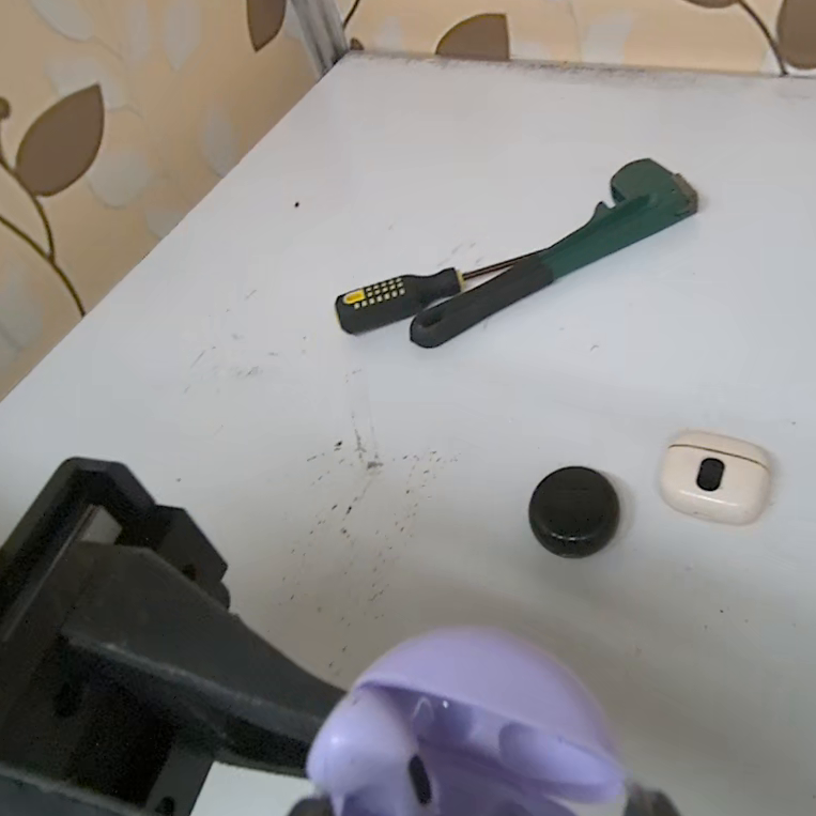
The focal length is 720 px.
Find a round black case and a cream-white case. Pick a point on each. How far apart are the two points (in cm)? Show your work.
Round black case: at (575, 511), depth ~ 38.2 cm
Cream-white case: at (711, 478), depth ~ 36.9 cm
Offset across the image ~ 7.0 cm
Depth offset = 38.2 - 36.9 = 1.3 cm
Distance = sqrt(offset across the image**2 + depth offset**2) = sqrt(7.0**2 + 1.3**2) = 7.1 cm
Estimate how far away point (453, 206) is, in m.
0.596
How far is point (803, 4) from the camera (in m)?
0.585
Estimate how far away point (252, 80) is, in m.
0.798
